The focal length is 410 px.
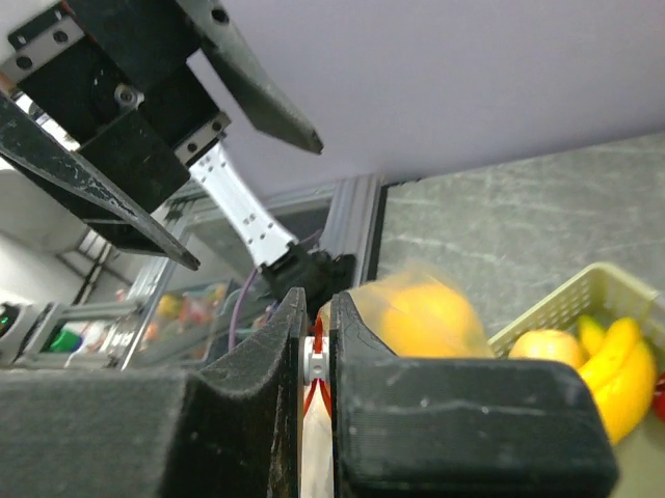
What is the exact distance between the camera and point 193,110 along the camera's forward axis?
24.2cm

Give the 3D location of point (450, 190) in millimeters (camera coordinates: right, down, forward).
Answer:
(188, -95, 696)

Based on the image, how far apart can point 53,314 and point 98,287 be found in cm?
180.5

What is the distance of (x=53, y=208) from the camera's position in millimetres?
2414

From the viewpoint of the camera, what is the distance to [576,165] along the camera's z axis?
2.015 ft

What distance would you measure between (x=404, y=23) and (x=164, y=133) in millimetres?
444

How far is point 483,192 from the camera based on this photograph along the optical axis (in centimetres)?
66.1

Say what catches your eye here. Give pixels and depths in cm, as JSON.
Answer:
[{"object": "banana", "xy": [623, 377], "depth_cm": 35.4}, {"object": "lemon", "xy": [546, 348], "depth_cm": 40.8}]

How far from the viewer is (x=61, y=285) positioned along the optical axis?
2.386m

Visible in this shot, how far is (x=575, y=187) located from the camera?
23.34 inches

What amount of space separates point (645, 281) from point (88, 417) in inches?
23.02

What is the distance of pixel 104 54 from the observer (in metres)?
0.205

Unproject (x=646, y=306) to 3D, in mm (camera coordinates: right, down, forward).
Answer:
(302, 60, 397)

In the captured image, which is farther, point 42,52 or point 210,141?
point 210,141

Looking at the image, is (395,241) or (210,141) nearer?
(210,141)

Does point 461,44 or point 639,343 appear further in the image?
point 461,44

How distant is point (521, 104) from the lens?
2.034ft

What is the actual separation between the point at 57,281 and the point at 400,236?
8.035ft
